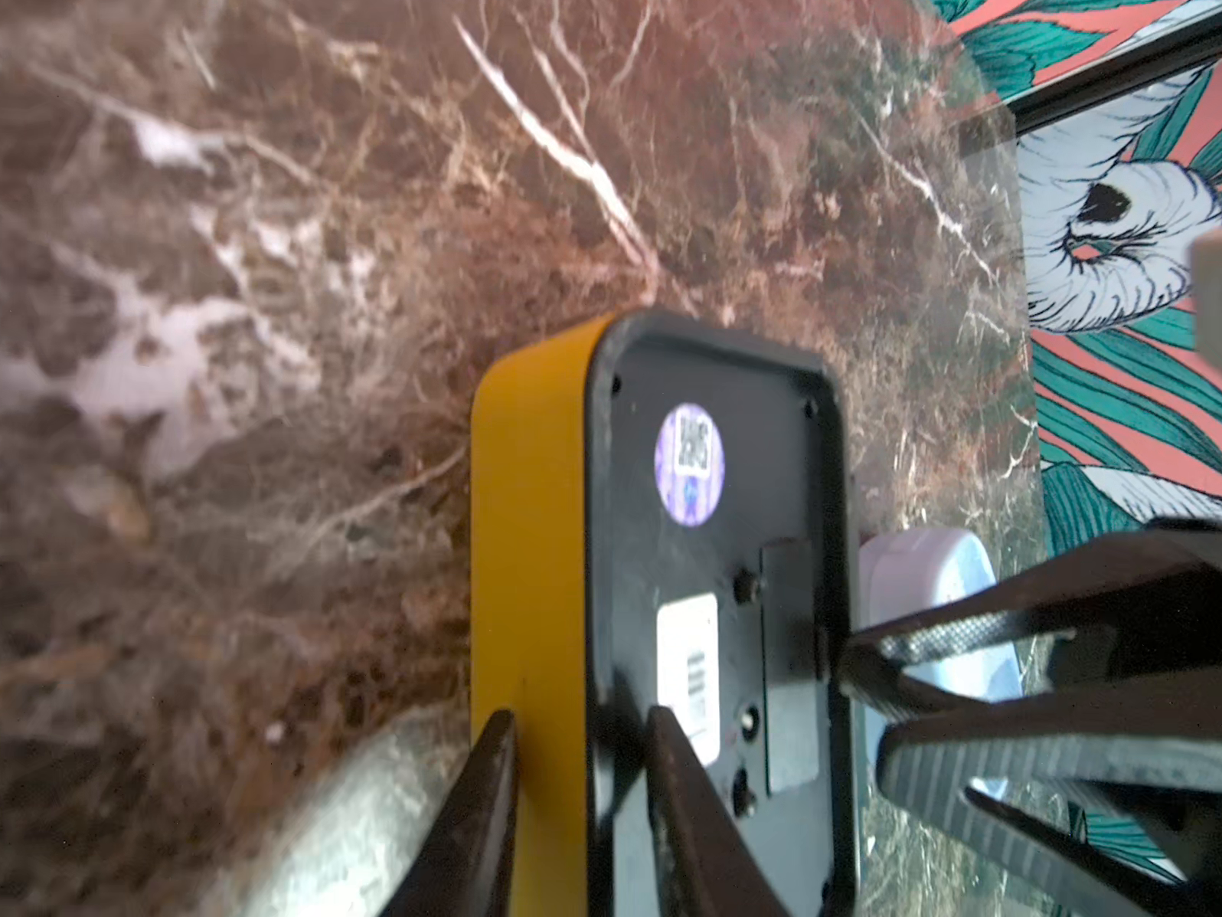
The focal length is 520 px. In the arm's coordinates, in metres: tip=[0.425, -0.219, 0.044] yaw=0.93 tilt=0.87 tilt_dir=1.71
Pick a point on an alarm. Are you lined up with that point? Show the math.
Alarm: at (714, 509)
Going straight down, the gripper lands at: (577, 735)
Error right in the image ≈ 0.031 m
Error up in the image ≈ 0.039 m
Image right, in the arm's axes = (cos(yaw), sin(yaw)) = (cos(0.93), sin(0.93)) = (0.598, 0.802)
Image up, in the arm's axes = (-sin(yaw), cos(yaw)) = (-0.802, 0.598)
Move = error right * image right + error up * image up = 0.031 * (0.598, 0.802) + 0.039 * (-0.802, 0.598) = (-0.013, 0.048) m
Target = tip + move = (0.425, -0.219) + (-0.013, 0.048) = (0.412, -0.171) m
Distance to move = sqrt((-0.013)^2 + 0.048^2) = 0.050 m
Lined up (within 0.02 m)? 0.050 >= 0.02, so no
